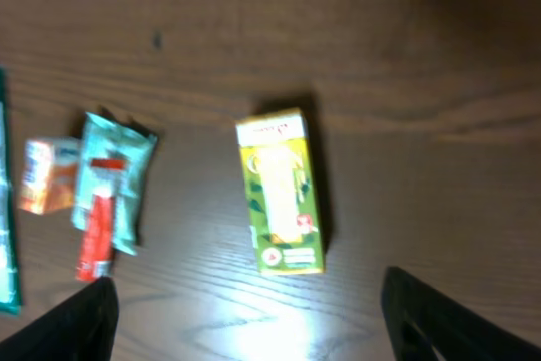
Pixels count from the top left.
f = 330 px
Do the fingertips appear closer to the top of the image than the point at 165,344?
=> yes
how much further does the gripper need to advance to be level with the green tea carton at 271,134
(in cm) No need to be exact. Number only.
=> 18
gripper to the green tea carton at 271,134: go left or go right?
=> right
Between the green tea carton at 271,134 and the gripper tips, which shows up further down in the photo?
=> the gripper tips
